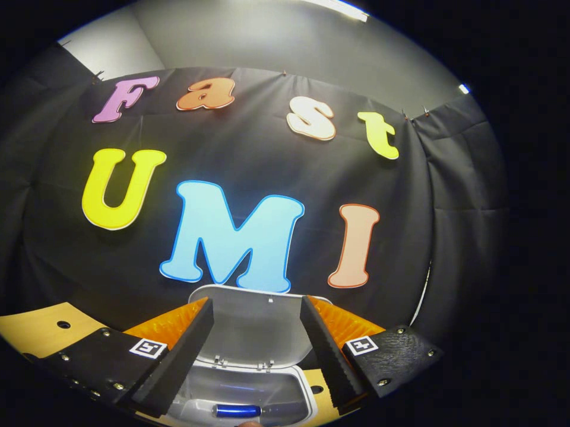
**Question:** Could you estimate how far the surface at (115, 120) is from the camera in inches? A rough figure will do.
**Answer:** around 16 inches

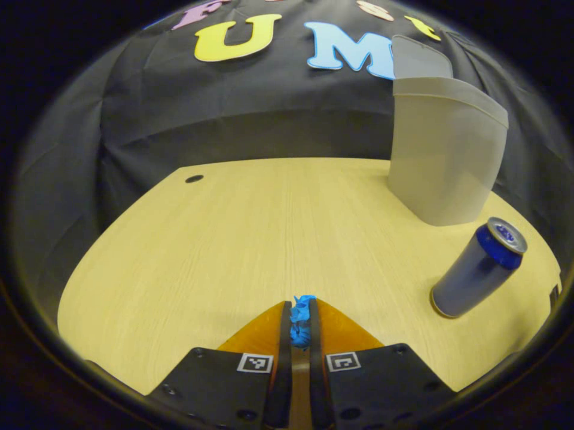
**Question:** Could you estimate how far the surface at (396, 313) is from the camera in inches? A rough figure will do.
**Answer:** around 6 inches

